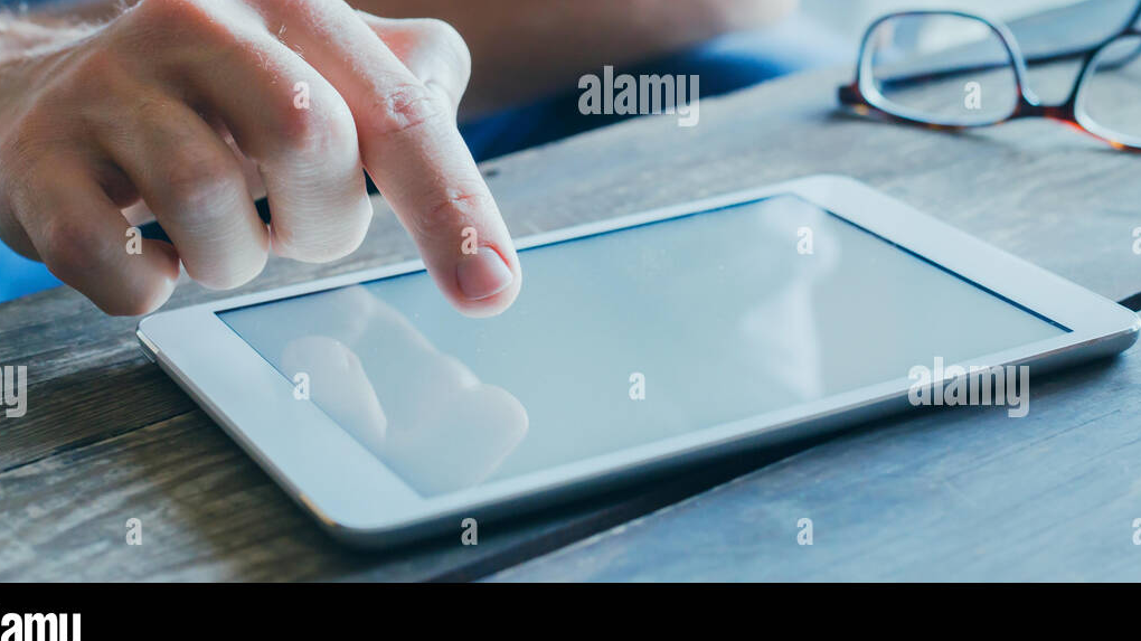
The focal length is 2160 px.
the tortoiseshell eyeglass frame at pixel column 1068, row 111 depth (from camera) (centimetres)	61.3
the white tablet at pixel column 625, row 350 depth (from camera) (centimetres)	46.6
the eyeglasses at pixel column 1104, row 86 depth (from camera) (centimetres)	65.3
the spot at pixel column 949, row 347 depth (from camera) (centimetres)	46.4
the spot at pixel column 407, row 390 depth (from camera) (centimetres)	45.1
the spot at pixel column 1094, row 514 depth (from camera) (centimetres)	41.9
